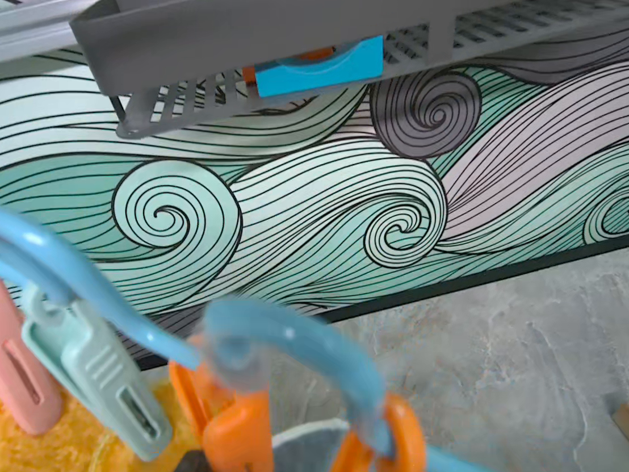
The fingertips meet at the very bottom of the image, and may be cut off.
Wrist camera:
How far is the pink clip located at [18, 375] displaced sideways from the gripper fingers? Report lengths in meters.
0.082m to the left
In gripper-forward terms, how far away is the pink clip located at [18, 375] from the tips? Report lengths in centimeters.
~2.1cm
